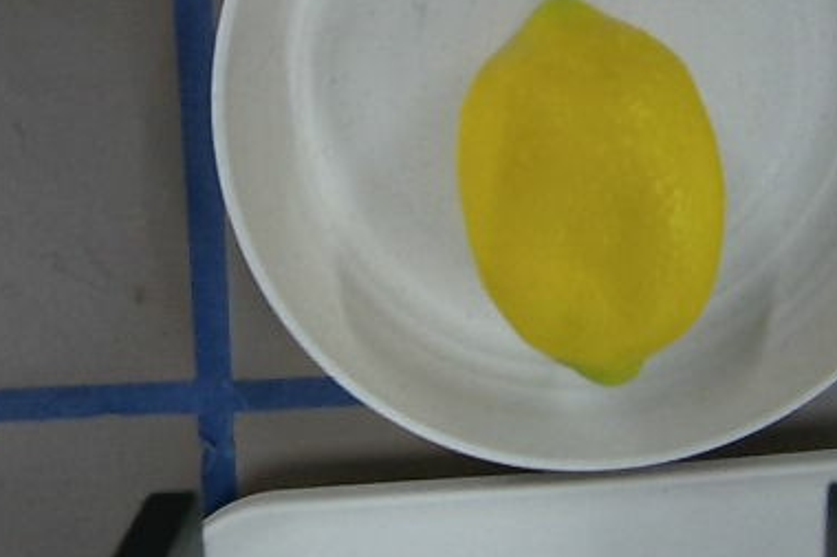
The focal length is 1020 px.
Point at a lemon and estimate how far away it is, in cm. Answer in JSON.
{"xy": [591, 183], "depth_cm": 22.7}
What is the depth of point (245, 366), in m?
0.285
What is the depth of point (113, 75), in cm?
26.1
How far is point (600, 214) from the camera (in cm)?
22.7
